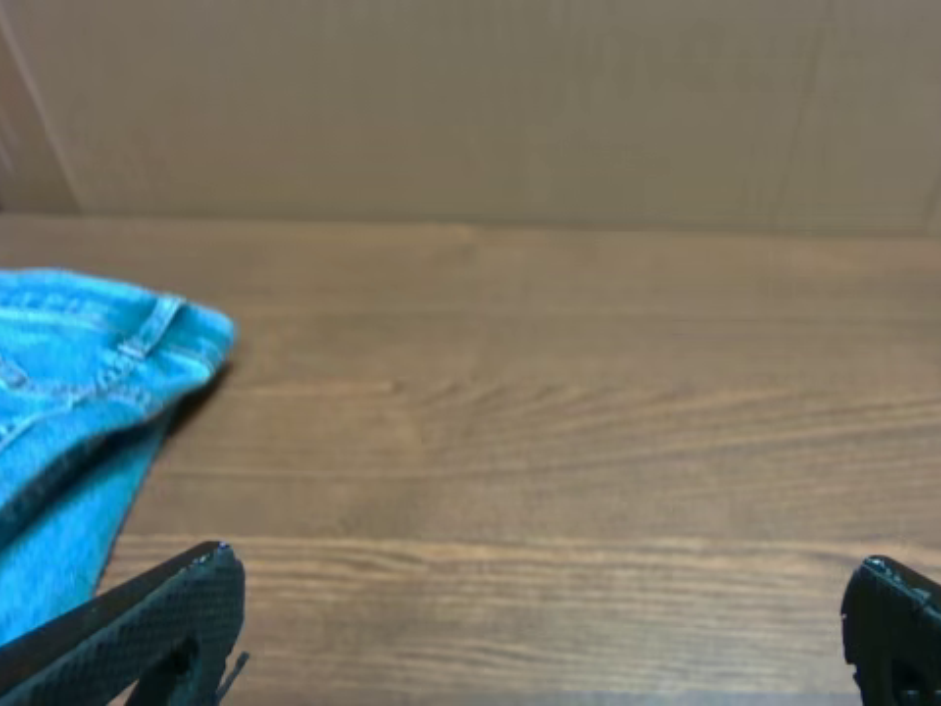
To centre the waistband located at (61, 295) in the next shot, should the wrist yaw left or right? Answer: Left.
Suppose the left side of the image were blacked out. Would the part of the cloth located at (65, 353) be hidden? Answer: Yes.
